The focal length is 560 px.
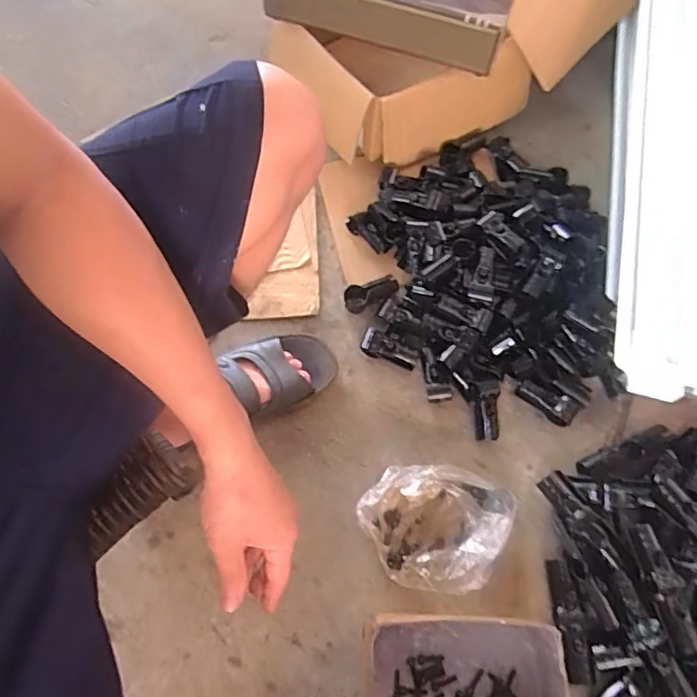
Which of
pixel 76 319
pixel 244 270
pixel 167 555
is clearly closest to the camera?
pixel 76 319

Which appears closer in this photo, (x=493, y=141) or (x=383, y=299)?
(x=383, y=299)

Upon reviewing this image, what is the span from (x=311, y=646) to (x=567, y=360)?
1.619 ft

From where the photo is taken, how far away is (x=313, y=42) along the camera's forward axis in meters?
0.914

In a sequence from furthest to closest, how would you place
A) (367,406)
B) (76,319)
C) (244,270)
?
(367,406)
(244,270)
(76,319)

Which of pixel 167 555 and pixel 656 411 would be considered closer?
pixel 167 555

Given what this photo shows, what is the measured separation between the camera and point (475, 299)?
0.778 m

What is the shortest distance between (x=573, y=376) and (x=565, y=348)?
1.59 inches

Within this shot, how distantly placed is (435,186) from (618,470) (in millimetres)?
492

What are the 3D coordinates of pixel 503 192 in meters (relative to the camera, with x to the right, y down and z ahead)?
(0.243, -0.247, 0.872)

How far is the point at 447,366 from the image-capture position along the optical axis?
0.765 metres

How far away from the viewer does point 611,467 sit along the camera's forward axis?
2.427 ft

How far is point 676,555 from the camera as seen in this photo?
26.35 inches

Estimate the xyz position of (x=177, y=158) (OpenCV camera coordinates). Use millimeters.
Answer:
(-135, -151, 436)

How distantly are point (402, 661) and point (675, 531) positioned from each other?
13.93 inches

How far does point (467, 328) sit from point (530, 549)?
0.292 meters

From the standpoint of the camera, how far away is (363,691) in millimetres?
653

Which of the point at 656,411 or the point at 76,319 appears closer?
the point at 76,319

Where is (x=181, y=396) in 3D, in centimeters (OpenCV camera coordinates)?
(-12.9, 3.6, 43.3)

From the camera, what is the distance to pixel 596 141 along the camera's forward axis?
3.185 ft

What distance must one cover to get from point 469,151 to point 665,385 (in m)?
0.509

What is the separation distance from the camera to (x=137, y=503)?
53.6 centimetres

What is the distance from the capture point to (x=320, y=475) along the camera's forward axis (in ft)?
2.443
